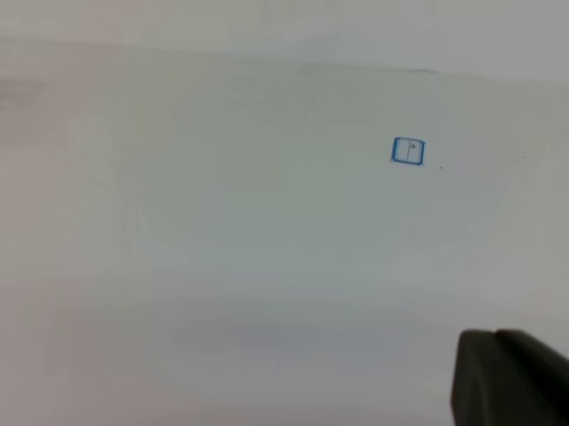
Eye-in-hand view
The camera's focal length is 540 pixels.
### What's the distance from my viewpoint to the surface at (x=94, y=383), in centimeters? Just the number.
25.7

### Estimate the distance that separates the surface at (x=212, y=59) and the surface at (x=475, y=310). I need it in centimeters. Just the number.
35.6

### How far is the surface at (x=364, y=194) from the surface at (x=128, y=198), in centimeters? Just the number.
16.8

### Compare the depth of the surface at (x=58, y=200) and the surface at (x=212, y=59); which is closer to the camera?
surface at (x=58, y=200)

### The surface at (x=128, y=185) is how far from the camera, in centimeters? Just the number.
37.4

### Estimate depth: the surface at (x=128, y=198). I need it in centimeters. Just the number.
36.4

